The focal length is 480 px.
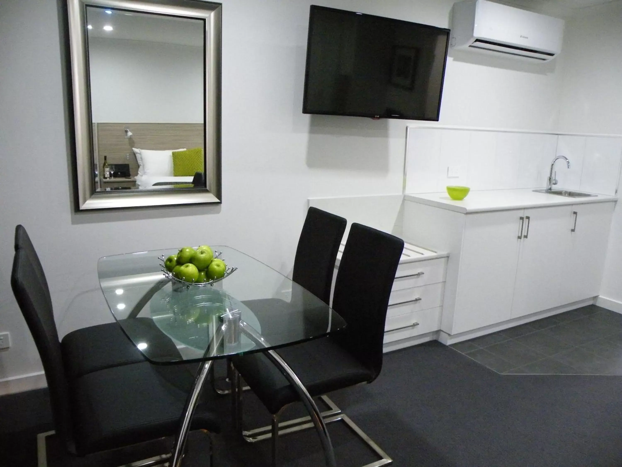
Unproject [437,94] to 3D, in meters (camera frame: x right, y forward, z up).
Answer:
(0.83, 3.15, 0.92)

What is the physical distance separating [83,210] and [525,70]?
3432 millimetres

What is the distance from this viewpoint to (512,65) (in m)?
3.75

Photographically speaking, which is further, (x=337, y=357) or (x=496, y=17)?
(x=496, y=17)

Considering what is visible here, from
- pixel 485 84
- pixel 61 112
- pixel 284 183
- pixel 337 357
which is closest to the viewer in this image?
pixel 337 357

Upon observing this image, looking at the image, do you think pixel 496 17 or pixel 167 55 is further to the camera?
pixel 496 17

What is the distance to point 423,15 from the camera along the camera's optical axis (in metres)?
3.19

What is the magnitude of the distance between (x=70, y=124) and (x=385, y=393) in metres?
2.10

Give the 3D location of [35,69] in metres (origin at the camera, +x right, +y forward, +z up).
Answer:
(-1.27, 2.19, 0.75)

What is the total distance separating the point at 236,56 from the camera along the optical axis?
2.62 m

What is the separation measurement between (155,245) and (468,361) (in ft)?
6.54

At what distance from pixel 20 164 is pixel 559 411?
9.59 feet

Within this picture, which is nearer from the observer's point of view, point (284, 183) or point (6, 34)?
point (6, 34)

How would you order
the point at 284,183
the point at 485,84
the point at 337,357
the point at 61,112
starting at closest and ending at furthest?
the point at 337,357 < the point at 61,112 < the point at 284,183 < the point at 485,84

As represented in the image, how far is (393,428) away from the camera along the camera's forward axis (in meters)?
2.26

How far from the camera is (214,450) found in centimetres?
206

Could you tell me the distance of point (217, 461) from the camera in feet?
6.53

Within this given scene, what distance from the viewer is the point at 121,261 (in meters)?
2.26

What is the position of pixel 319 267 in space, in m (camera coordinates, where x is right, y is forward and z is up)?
(0.04, 2.32, -0.17)

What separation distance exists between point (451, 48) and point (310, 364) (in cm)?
256

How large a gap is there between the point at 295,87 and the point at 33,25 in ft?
4.43

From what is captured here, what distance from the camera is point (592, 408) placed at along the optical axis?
8.15 feet

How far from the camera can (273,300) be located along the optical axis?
6.36 ft
